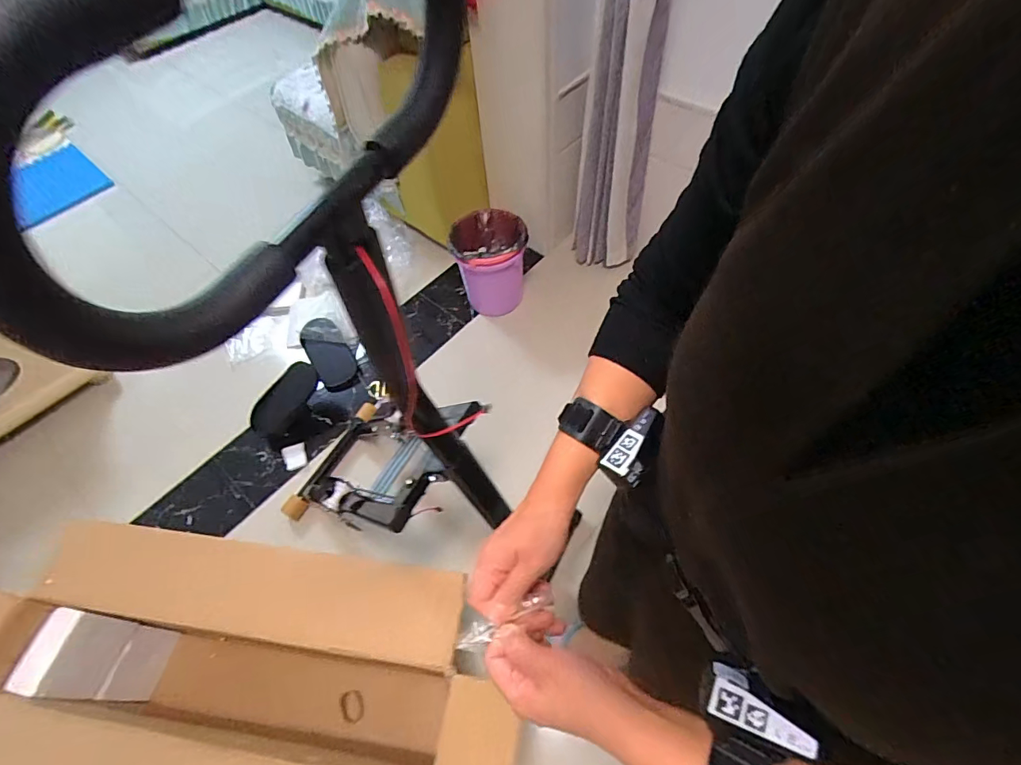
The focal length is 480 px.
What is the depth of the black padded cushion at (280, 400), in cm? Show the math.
Edges: (311, 365), (257, 434)
Real span ≈ 27.3 cm
Span in pixels = √((311 - 257)² + (434 - 365)²) = 88 px
Distance = focal length × real span / span in pixels = 480 × 27.3 / 88 = 148.9 cm
